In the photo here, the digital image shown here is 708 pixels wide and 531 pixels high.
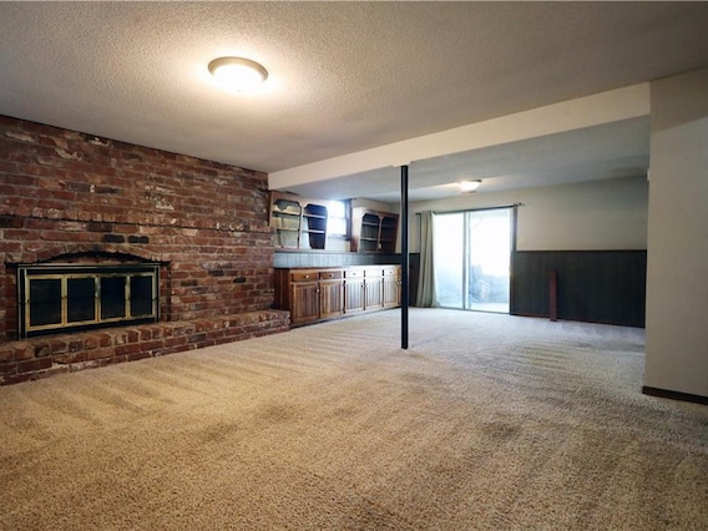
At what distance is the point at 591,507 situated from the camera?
4.92 ft

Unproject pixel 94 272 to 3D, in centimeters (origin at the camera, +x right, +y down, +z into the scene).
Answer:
(-274, 7, 381)

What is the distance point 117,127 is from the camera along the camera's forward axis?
3541mm

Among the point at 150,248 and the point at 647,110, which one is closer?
the point at 647,110

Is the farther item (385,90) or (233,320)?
(233,320)

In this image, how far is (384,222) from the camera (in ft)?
27.4

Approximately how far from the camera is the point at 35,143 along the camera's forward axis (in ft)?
11.1

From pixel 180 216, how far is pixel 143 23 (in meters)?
2.72

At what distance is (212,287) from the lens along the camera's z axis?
4.79 m

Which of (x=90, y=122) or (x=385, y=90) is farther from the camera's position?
(x=90, y=122)

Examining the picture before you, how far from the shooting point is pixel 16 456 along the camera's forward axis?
1806 millimetres

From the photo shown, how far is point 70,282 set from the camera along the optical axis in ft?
12.0

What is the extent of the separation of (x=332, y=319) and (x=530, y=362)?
10.8 ft

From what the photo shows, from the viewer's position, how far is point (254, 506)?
1.47m

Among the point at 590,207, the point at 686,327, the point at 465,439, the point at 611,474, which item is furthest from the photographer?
the point at 590,207

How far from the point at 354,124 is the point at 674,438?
10.7 feet

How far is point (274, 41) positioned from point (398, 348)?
3154 millimetres

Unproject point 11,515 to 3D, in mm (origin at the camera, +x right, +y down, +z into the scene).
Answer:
(-1323, 966, 1390)

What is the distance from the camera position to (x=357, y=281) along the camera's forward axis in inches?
266

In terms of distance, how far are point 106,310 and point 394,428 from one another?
345 centimetres

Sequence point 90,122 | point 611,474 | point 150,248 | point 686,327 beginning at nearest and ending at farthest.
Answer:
point 611,474
point 686,327
point 90,122
point 150,248

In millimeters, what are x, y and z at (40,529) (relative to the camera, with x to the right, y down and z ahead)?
(-1152, 968, 1324)

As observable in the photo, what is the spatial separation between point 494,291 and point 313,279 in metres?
3.78
